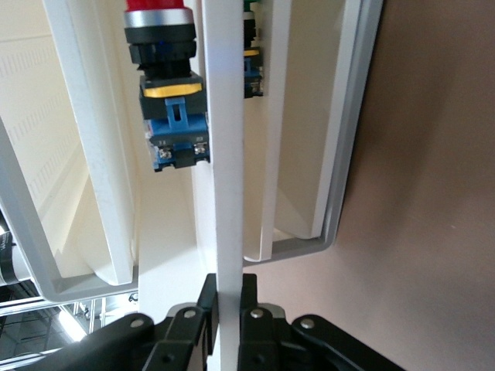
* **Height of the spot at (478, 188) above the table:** 0.0 cm.
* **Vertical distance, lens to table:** 17.2 cm.
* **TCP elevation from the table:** 14.5 cm.
